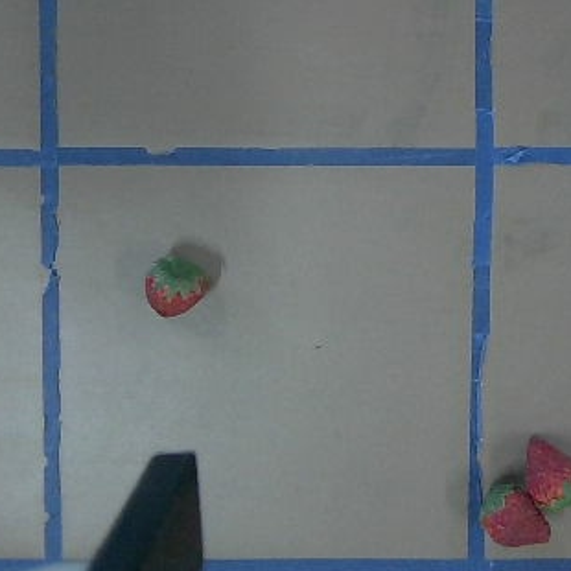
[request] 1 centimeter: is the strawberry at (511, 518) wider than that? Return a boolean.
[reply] True
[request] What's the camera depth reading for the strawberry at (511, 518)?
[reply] Looks like 47 centimeters.
